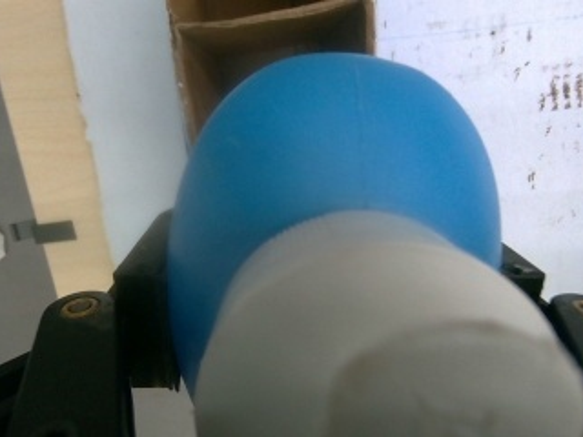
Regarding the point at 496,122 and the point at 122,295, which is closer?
the point at 122,295

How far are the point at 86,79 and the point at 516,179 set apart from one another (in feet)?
1.364

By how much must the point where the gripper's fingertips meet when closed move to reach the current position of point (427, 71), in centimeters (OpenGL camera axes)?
(11.8, 13.8, -24.5)

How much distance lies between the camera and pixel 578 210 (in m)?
0.399

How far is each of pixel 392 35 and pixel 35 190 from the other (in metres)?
0.380

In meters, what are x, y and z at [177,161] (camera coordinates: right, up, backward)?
(-0.111, 0.056, -0.380)

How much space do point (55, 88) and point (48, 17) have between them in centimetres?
6.2

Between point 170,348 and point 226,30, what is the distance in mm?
172

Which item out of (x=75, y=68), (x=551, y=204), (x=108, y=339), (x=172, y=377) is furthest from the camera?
(x=551, y=204)

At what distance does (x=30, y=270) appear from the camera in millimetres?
1116

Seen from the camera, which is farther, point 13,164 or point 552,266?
point 13,164

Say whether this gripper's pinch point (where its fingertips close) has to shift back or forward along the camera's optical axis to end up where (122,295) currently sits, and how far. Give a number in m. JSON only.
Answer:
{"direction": "back", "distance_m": 0.025}

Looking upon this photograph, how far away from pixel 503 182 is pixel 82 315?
399 mm

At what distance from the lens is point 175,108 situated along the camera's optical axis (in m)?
0.367

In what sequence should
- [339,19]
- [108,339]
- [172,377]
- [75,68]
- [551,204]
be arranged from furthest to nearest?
1. [551,204]
2. [75,68]
3. [339,19]
4. [172,377]
5. [108,339]

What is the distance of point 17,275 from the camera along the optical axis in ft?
3.668

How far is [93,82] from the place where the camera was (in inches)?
13.99

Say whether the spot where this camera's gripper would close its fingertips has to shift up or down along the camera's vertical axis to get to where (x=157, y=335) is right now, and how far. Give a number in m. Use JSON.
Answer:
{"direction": "down", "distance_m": 0.020}

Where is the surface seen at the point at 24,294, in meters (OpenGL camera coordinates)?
(-0.798, -0.226, -1.130)

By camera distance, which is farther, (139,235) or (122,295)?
(139,235)

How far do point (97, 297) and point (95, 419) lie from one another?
0.115 ft

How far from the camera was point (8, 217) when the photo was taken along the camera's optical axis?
3.607 feet

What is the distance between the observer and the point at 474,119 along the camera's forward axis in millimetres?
372

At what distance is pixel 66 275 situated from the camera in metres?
0.422

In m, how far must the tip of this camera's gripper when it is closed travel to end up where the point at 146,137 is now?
0.307

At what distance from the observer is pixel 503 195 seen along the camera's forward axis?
39.3cm

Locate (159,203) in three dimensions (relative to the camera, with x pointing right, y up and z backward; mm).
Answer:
(-133, 15, -390)
